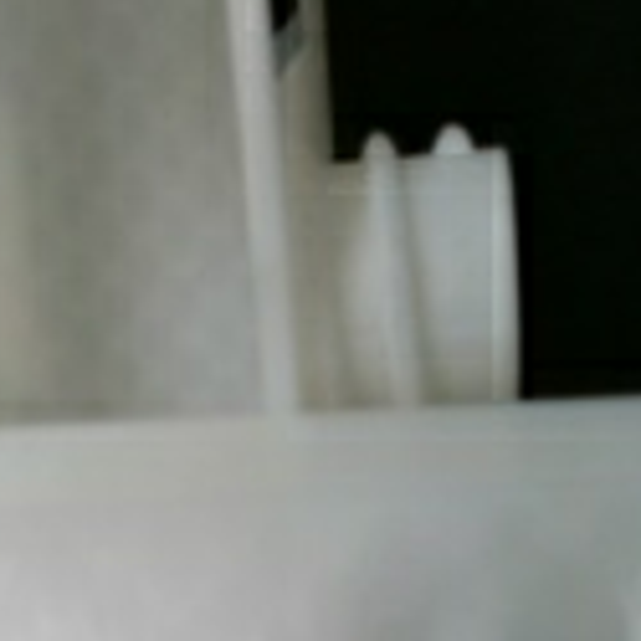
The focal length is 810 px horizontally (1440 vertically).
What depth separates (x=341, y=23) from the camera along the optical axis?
0.128 meters

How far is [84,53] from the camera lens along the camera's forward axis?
0.433 ft

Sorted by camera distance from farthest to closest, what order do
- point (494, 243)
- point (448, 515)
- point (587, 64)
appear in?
point (587, 64), point (494, 243), point (448, 515)

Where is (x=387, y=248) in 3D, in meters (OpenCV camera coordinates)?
(0.008, -0.005, 0.093)

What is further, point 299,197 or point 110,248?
point 110,248

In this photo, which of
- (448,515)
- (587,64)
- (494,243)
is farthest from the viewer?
(587,64)

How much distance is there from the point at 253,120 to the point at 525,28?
5.6cm

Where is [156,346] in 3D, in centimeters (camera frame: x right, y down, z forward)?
(-2.7, 0.3, 13.9)

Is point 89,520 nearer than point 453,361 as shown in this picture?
Yes

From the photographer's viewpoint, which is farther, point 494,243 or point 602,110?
point 602,110

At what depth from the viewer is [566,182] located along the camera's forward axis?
5.00 inches

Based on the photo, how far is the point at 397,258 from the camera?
0.093m

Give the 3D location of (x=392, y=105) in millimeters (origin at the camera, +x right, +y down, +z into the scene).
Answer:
(11, -19, 129)

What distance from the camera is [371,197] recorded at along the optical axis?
0.095m

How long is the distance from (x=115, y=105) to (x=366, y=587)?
78mm

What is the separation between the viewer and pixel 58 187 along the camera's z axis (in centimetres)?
13.6

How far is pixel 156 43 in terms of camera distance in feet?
0.427

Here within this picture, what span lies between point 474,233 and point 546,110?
0.039 meters

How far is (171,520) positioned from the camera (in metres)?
0.072

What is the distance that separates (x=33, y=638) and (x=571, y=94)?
0.089m

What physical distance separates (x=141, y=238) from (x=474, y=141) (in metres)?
0.054

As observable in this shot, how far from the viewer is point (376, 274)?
93 millimetres

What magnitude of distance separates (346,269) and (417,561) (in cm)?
2.9
